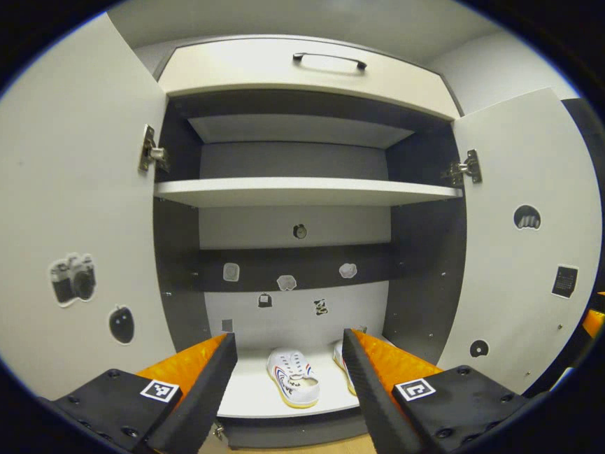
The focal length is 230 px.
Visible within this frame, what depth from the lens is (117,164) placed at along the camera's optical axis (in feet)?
0.500

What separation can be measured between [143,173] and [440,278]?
0.546 m

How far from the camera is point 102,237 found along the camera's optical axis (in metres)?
0.135

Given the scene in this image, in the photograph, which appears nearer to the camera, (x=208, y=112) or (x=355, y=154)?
(x=208, y=112)

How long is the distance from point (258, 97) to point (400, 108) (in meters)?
0.238

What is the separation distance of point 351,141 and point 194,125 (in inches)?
15.29

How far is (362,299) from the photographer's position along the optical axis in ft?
1.956

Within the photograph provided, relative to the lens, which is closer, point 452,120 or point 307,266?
point 452,120

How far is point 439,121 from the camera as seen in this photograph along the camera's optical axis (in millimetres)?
332

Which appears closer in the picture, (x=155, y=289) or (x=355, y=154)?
(x=155, y=289)

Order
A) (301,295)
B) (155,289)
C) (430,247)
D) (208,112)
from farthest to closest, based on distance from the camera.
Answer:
(301,295) > (430,247) > (208,112) > (155,289)

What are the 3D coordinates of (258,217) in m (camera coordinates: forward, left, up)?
(0.540, 0.108, 0.026)

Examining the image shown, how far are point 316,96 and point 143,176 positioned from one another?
275mm

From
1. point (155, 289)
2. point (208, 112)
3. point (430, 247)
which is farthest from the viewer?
point (430, 247)

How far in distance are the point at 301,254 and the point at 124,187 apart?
1.479 feet

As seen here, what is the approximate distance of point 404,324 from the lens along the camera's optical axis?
49.2 cm

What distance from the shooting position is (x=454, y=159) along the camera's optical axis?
0.340m

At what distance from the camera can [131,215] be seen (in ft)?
0.615

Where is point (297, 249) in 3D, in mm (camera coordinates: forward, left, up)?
(562, 12, -64)

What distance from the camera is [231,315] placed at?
0.535 m

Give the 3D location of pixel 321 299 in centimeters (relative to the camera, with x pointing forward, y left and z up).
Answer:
(57.6, -5.3, -22.1)

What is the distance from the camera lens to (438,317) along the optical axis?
0.375 metres
